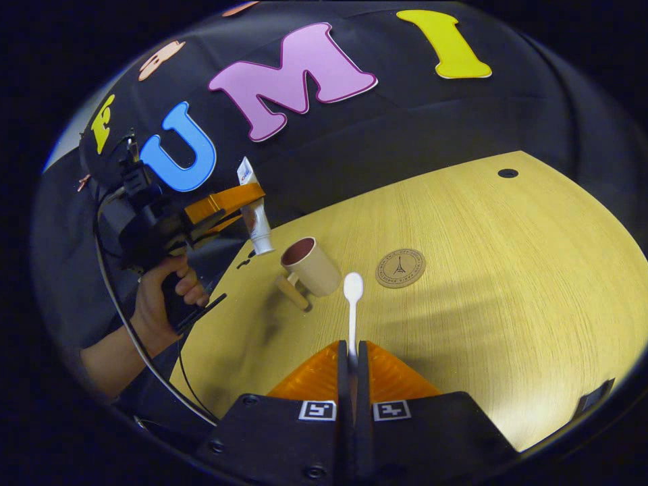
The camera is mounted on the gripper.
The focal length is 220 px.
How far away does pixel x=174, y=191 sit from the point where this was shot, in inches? about 24.4 inches
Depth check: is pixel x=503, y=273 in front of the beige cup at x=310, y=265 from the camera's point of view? yes
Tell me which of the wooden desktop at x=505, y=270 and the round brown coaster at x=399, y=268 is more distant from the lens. the round brown coaster
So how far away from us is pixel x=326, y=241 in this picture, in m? about 0.540 metres
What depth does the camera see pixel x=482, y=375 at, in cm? about 14.5 centimetres
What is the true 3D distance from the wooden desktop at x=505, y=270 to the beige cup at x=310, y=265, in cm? about 30.8 centimetres
